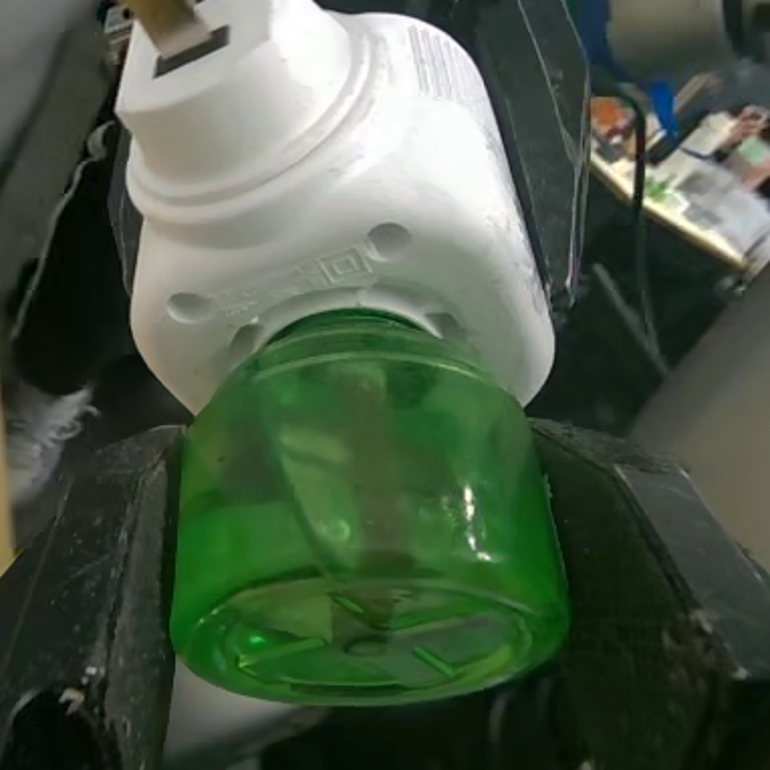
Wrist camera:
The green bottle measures 38mm across.
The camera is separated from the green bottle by 73mm.
